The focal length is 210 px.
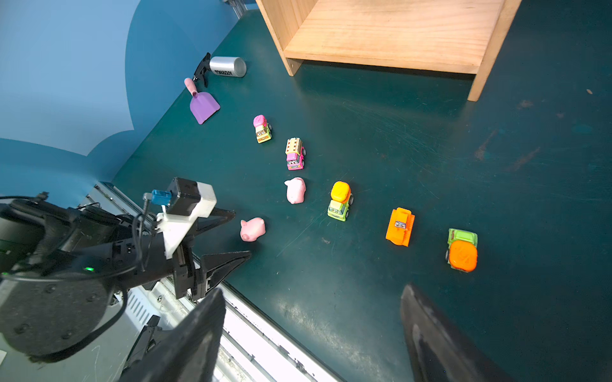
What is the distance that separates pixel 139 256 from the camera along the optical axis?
0.236m

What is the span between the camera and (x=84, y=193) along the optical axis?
594 millimetres

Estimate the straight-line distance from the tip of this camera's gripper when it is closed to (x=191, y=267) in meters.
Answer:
0.234

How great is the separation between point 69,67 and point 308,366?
0.773 meters

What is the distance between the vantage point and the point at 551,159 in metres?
0.284

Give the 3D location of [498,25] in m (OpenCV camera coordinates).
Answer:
(0.230, -0.169, 0.260)

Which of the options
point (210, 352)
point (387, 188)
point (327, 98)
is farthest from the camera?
point (327, 98)

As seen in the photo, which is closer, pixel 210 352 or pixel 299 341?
pixel 210 352

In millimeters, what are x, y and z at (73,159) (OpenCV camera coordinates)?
(-611, -35, 557)

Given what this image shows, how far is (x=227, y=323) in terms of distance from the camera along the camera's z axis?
327 millimetres

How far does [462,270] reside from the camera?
264 millimetres

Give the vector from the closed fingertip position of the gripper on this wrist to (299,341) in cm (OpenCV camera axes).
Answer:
(-1.1, 15.7, 19.2)

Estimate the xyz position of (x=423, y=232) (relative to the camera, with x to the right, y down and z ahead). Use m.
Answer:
(0.159, 0.074, 0.295)

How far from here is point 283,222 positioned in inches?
14.58

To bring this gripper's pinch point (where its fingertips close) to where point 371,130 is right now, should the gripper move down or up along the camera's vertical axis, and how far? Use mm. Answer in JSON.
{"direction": "up", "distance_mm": 126}

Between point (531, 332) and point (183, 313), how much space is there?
459 millimetres

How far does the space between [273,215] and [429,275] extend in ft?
0.813

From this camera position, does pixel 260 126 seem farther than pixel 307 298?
Yes

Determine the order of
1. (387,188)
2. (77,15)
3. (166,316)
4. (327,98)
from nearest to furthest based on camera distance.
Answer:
(387,188) → (166,316) → (327,98) → (77,15)

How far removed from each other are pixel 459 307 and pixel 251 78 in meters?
0.618

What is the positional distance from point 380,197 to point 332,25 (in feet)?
1.195

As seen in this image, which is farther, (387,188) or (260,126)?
(260,126)

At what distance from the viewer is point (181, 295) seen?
0.883 ft

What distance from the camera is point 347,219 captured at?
0.337 m

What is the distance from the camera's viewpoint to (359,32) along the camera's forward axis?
1.392 ft

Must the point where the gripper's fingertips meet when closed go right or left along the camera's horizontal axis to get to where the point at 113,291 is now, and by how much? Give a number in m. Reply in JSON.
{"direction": "left", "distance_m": 0.178}

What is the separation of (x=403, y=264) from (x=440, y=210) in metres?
0.088
